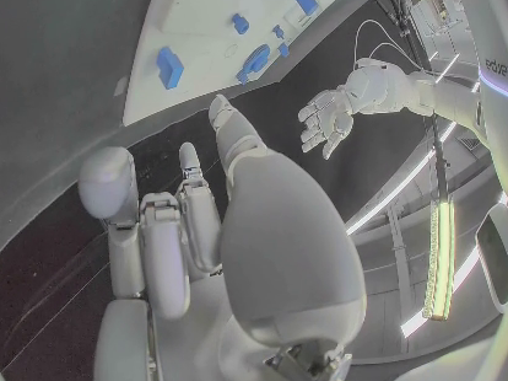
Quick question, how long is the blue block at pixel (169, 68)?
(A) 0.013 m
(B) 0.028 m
(B) 0.028 m
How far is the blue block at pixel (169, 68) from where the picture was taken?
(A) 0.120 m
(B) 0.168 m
(A) 0.120 m
